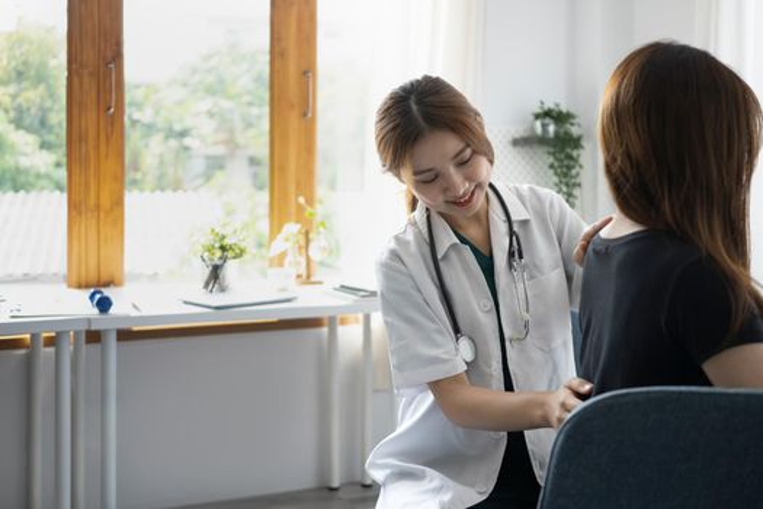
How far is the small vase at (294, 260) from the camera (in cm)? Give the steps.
Edges: (296, 246), (296, 276)
Real size ≈ 11.5 cm
Size in the image = 276 − 246 = 30 px
Focal length ≈ 880 px
Depth = focal length × real size / size in the image = 880 × 11.5 / 30 = 337.3 cm
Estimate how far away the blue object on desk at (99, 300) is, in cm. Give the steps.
Edges: (90, 291), (110, 311)
Real size ≈ 7.9 cm
Size in the image = √((110 − 90)² + (311 − 291)²) = 28 px
Depth = focal length × real size / size in the image = 880 × 7.9 / 28 = 248.3 cm
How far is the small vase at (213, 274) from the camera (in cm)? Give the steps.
Edges: (219, 259), (219, 292)
Real size ≈ 11.4 cm
Size in the image = 292 − 259 = 33 px
Depth = focal length × real size / size in the image = 880 × 11.4 / 33 = 304.0 cm
